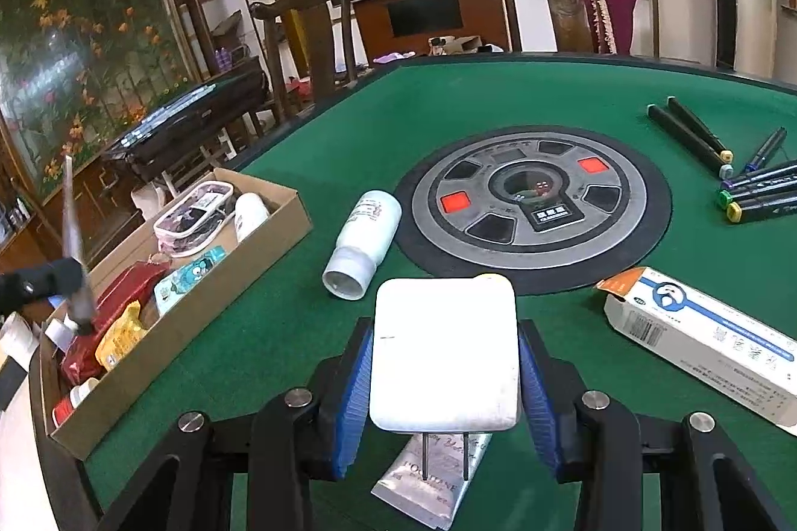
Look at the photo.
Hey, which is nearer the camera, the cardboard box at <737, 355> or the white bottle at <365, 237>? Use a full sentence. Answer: Between the cardboard box at <737, 355> and the white bottle at <365, 237>, the one that comes first in depth is the cardboard box.
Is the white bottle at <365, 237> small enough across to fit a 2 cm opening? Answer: No
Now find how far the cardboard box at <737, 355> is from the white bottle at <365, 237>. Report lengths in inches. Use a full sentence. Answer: The segment joining the white bottle at <365, 237> and the cardboard box at <737, 355> has a length of 8.8 in.
